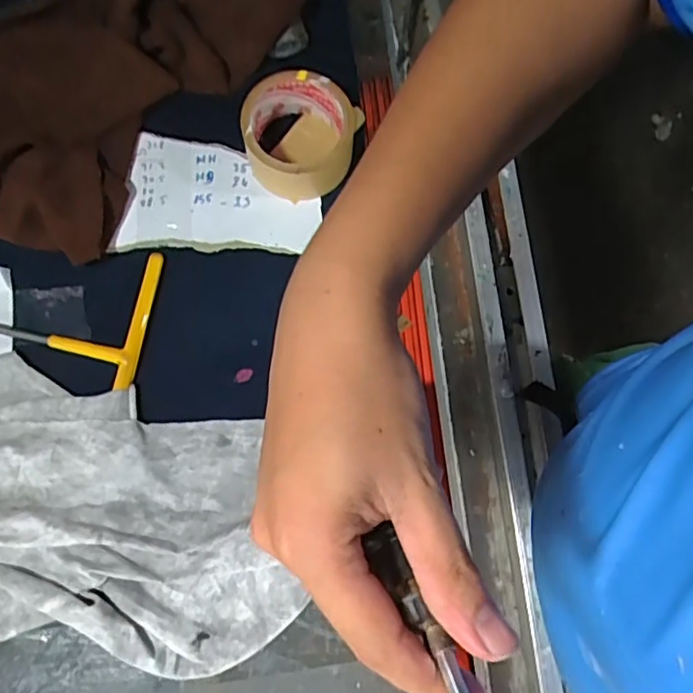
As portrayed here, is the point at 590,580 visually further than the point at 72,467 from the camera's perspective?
No

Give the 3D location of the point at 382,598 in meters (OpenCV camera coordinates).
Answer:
(0.012, 0.085, 0.209)

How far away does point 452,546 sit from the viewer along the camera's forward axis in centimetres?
20.8

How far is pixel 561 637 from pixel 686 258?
1.23 meters

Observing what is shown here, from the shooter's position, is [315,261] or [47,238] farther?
[47,238]

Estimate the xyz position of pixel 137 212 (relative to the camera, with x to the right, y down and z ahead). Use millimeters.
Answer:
(-180, -116, 530)

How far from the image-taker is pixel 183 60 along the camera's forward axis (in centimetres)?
54.6

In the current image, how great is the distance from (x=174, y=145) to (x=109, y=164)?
0.188ft

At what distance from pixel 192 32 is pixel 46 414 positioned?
0.35 m

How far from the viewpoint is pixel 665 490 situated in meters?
0.28

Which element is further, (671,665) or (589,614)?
(589,614)

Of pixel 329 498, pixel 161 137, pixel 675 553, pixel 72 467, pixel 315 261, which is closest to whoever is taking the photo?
pixel 329 498

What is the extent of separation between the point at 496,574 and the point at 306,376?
0.34 meters

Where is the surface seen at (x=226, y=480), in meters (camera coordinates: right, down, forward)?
(-0.095, 0.107, 0.489)

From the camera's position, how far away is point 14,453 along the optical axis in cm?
47.2

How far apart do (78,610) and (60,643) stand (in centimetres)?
4.0

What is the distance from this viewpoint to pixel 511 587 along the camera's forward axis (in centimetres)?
47.9

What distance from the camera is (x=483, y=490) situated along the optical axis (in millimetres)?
494

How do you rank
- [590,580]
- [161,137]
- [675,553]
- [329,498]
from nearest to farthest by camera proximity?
1. [329,498]
2. [675,553]
3. [590,580]
4. [161,137]

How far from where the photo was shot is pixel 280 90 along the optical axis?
1.699 ft

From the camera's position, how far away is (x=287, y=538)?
0.20 metres

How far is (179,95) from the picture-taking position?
540 millimetres

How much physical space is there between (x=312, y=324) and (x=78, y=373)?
0.35m
